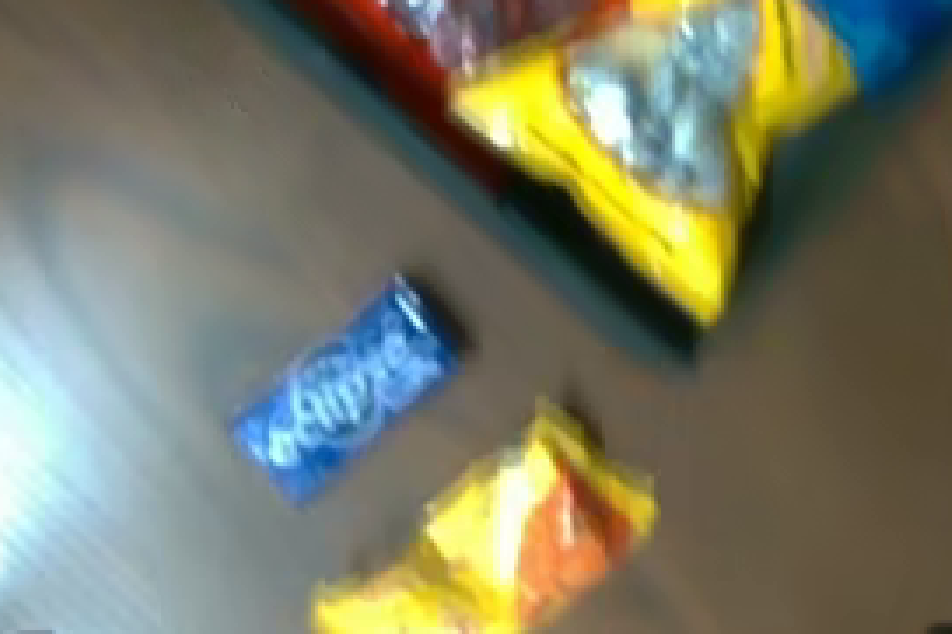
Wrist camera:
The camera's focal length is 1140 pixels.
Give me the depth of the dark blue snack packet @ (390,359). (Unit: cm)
40

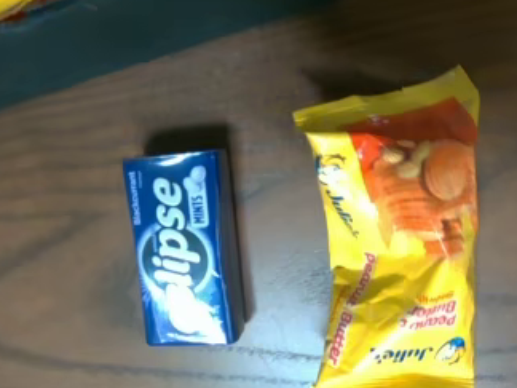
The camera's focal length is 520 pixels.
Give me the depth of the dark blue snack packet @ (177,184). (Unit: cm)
20

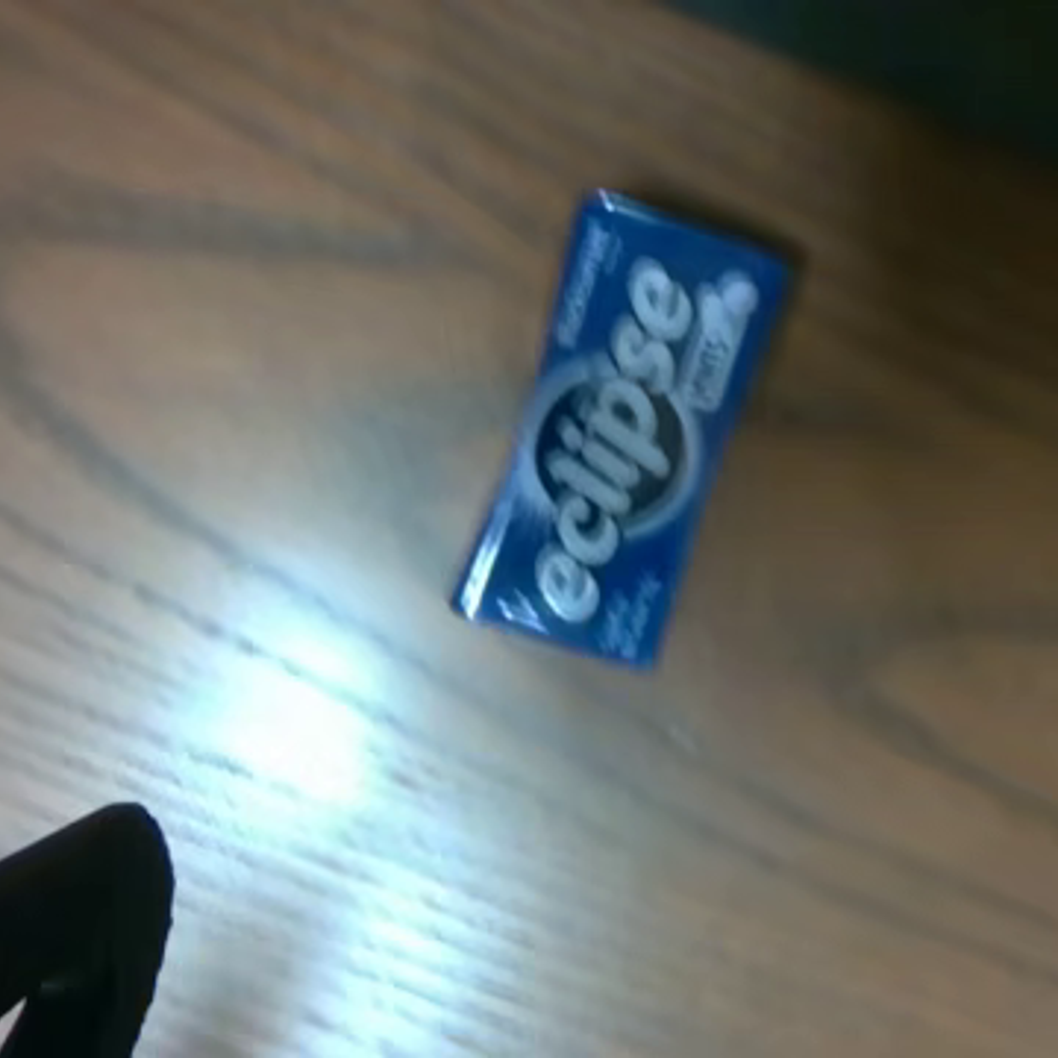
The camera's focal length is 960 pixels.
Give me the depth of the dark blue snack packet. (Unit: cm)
16

